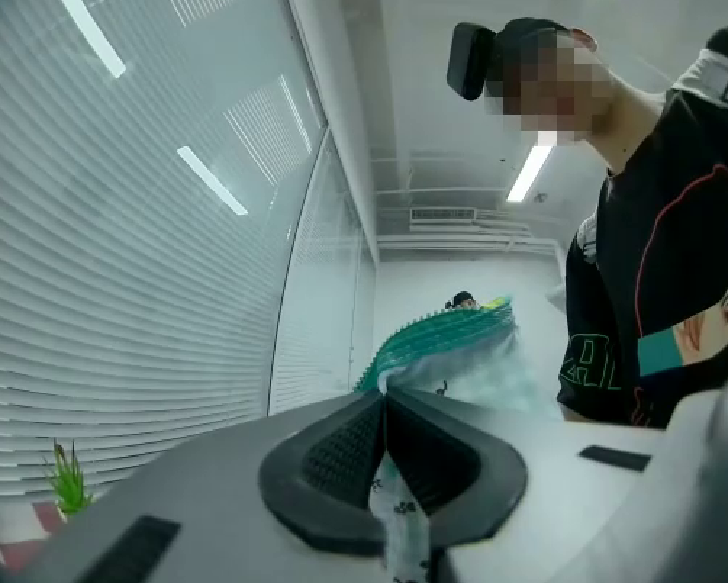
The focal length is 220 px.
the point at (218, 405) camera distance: 0.5 m
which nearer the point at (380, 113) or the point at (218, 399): the point at (218, 399)
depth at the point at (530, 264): 3.0 m
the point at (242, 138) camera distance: 0.5 m
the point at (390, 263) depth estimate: 3.3 m
